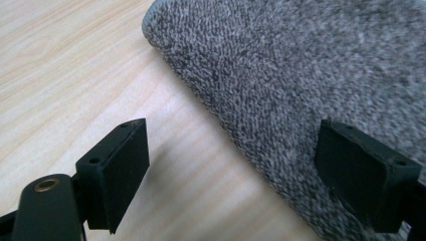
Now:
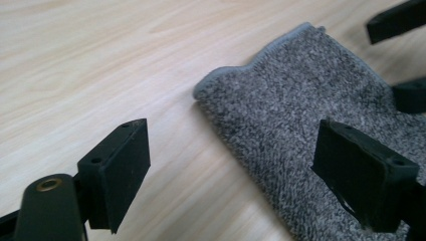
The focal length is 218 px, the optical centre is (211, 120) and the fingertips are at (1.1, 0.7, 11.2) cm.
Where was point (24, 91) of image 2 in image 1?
[14, 57]
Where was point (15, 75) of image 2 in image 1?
[6, 43]
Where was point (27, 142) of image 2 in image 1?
[16, 103]
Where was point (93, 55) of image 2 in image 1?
[77, 16]
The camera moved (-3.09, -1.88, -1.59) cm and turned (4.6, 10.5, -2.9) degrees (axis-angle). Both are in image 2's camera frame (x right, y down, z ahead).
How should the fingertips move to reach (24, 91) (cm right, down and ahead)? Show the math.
In image 1: (14, 57)
Lens distortion: small
Without the rotation = (14, 57) rotated by (-4.6, -10.5, 2.9) degrees = (-63, 51)
Disparity in x = -63 - 24 = -87 px
Pixels from centre = -63 - 211 = -274 px
Depth = (focal length · move right - pixels from centre · move ahead) / disparity = (218 · (-3.09) - (-274) · (-1.59)) / (-87) = (-673.62 - 435.66) / (-87) = -1109.28 / (-87) = 12.8 cm
Right of the camera = (x - centre x) · depth / focal length = (24 - 211) · 12.8 / 218 = -11.0 cm
Down from the camera = (y - centre y) · depth / focal length = (91 - 120) · 12.8 / 218 = -1.7 cm
Offset = (right, down, depth) - fingertips = (-11.0, -1.7, 12.8) - (1.1, 0.7, 11.2) = (-12.1, -2.4, 1.6) cm
Between the fingers? no
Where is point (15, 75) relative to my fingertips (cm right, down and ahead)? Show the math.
In image 1: (6, 43)
Lens distortion: small
Without the rotation = (6, 43) rotated by (-4.6, -10.5, 2.9) degrees = (-72, 34)
Disparity in x = -72 - 15 = -87 px
Pixels from centre = -72 - 211 = -283 px
Depth = (focal length · move right - pixels from centre · move ahead) / disparity = (218 · (-3.09) - (-283) · (-1.59)) / (-87) = (-673.62 - 449.97) / (-87) = -1123.59 / (-87) = 12.9 cm
Right of the camera = (x - centre x) · depth / focal length = (15 - 211) · 12.9 / 218 = -11.6 cm
Down from the camera = (y - centre y) · depth / focal length = (75 - 120) · 12.9 / 218 = -2.7 cm
Offset = (right, down, depth) - fingertips = (-11.6, -2.7, 12.9) - (1.1, 0.7, 11.2) = (-12.7, -3.4, 1.7) cm
Between the fingers? no
